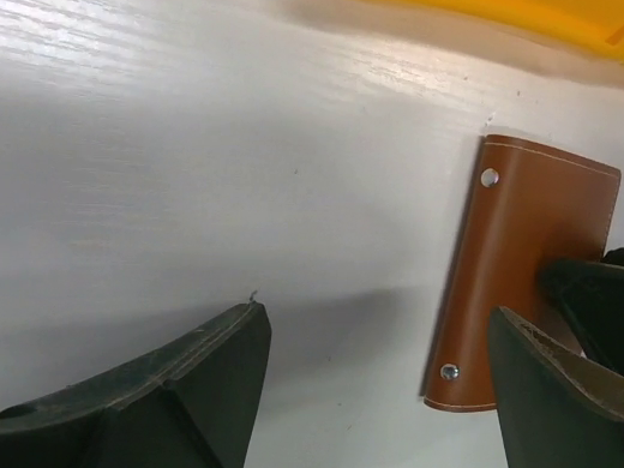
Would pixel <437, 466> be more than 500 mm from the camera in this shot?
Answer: no
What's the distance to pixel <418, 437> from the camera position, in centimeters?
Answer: about 20.0 cm
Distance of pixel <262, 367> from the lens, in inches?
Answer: about 5.8 in
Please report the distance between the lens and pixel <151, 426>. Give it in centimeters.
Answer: about 8.6 cm
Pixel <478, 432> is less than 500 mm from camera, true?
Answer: yes
